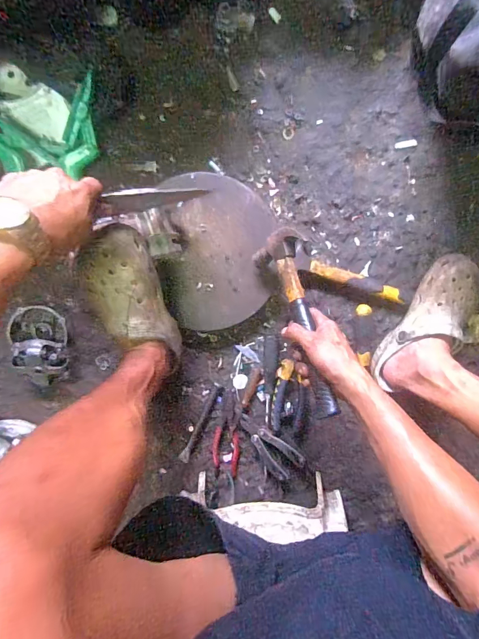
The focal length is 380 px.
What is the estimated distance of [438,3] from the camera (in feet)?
1.686

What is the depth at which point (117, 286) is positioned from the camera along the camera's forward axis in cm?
51.3

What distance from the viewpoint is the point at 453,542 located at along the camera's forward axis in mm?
340

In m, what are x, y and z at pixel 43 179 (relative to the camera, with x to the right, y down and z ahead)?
(-0.189, -0.136, 0.389)

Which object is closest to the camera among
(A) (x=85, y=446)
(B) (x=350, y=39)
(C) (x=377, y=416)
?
(A) (x=85, y=446)

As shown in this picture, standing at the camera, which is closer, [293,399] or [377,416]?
[377,416]

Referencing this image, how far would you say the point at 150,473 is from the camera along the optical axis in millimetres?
719

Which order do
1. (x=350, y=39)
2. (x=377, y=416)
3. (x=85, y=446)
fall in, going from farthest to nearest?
(x=350, y=39) > (x=377, y=416) > (x=85, y=446)

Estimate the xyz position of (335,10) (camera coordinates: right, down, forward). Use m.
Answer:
(0.157, -0.499, 0.596)

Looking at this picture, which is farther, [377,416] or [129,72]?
[129,72]

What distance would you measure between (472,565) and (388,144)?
61.9cm

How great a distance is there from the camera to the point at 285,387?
2.235 feet

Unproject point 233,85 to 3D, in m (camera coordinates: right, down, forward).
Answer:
(-0.007, -0.396, 0.643)

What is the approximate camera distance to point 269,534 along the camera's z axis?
558 mm

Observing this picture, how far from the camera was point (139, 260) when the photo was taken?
50.7cm

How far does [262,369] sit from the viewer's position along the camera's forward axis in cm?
69.3

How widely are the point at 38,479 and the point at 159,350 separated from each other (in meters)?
0.286

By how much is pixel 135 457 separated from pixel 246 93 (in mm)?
596

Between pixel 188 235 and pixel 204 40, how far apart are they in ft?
1.045

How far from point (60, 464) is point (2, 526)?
0.076 metres

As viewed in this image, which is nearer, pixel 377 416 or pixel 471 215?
pixel 377 416

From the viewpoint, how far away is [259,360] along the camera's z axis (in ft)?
2.274

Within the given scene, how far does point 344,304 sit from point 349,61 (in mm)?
410
